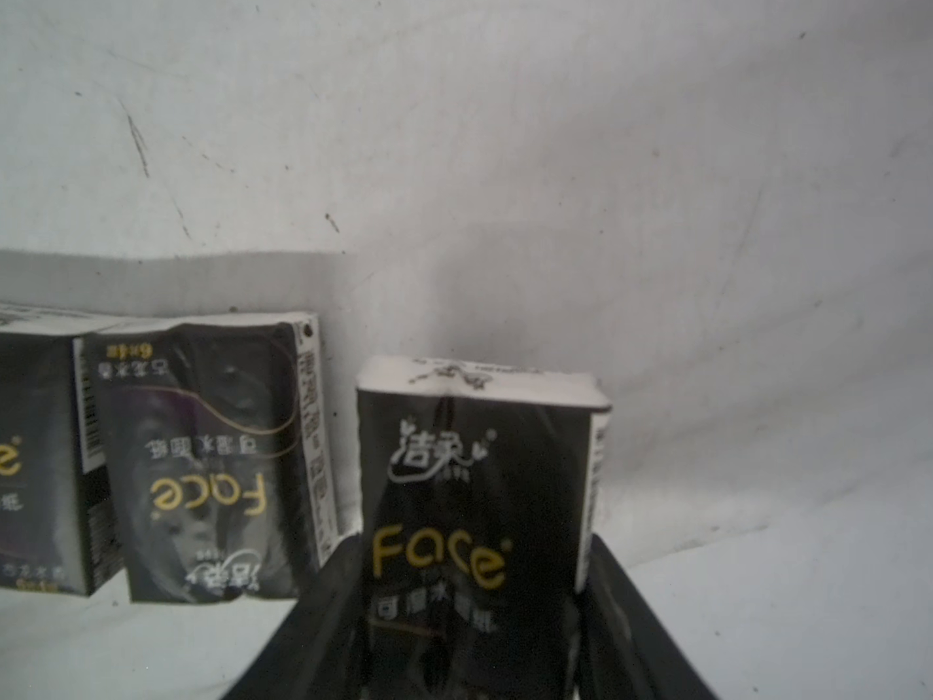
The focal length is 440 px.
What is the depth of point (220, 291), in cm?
11.3
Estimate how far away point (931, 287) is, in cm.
10.4
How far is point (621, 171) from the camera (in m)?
0.10
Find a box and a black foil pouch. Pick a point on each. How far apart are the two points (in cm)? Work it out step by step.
Box: pixel (1, 439), depth: about 10.0 cm
Black foil pouch: pixel (211, 384), depth: about 9.6 cm
Offset in the image plane: about 5.2 cm
Depth offset = 10.0 - 9.6 = 0.4 cm
Straight-line distance = sqrt(offset in the image plane^2 + depth offset^2) = sqrt(5.2^2 + 0.4^2) = 5.2 cm
